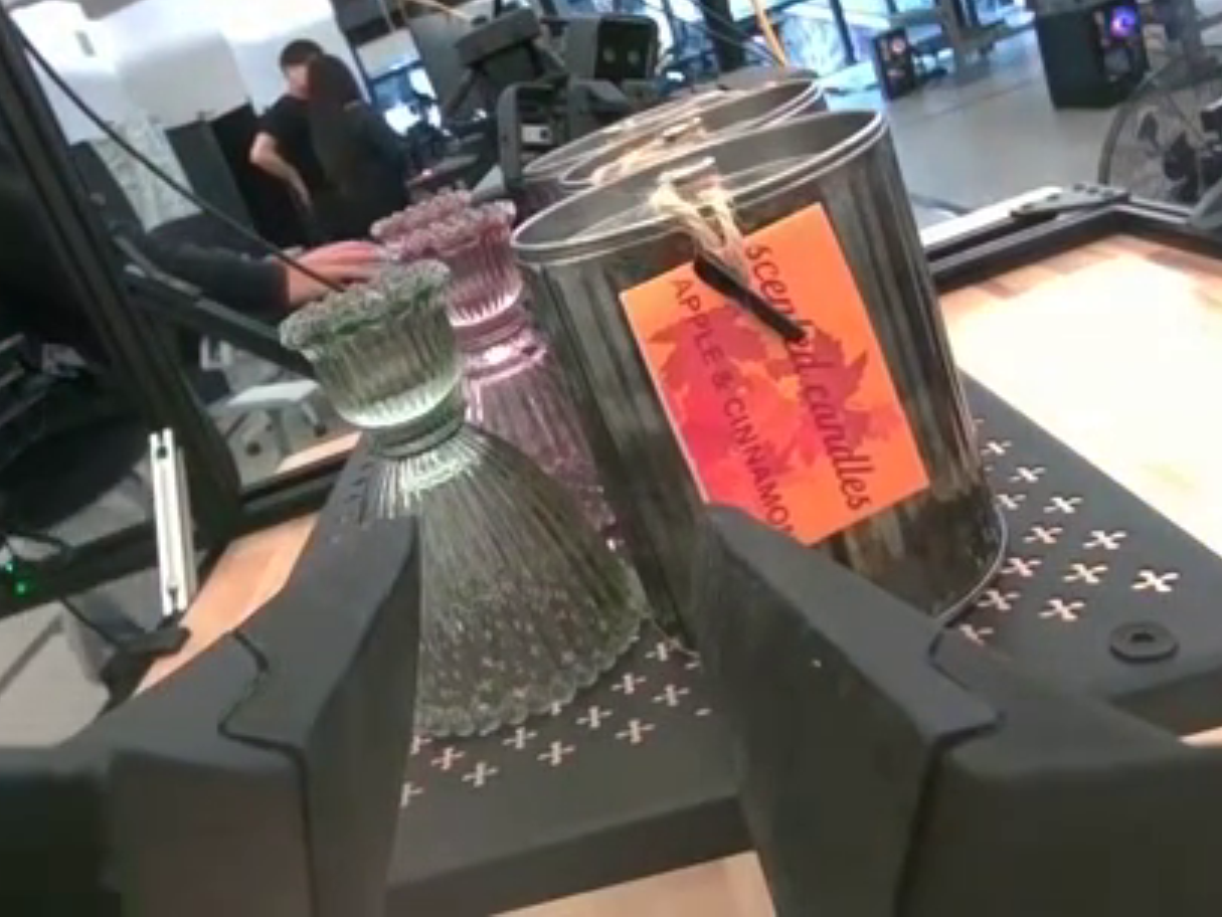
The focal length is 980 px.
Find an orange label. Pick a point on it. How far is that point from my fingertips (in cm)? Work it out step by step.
Where the fingertips would meet: pixel (570, 545), depth ≈ 10.9 cm
Orange label: pixel (789, 414), depth ≈ 15.3 cm
Ahead = object depth - fingertip depth = 15.3 - 10.9 = 4.4 cm
Right of the fingertips ≈ 3.9 cm
Down from the fingertips ≈ -1.3 cm
Total distance = √(ahead² + right² + down²) = √(4.4² + 3.9² + (-1.3)²) = 6.0 cm
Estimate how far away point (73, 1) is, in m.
4.83
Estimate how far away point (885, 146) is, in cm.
16.9
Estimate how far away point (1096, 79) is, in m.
4.46
